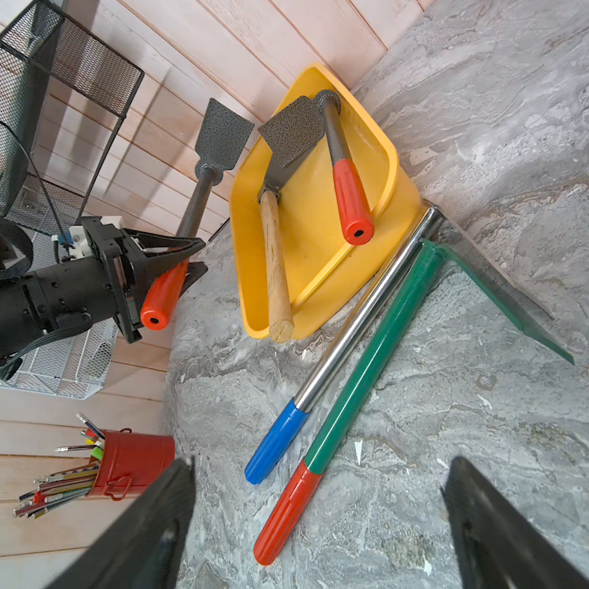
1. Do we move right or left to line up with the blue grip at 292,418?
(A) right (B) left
(B)
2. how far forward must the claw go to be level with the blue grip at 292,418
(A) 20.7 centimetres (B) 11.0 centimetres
(A)
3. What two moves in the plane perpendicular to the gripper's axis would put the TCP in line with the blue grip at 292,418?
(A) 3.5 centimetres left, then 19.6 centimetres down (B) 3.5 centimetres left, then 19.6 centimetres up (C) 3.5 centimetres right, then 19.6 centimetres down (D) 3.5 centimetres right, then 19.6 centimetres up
(A)
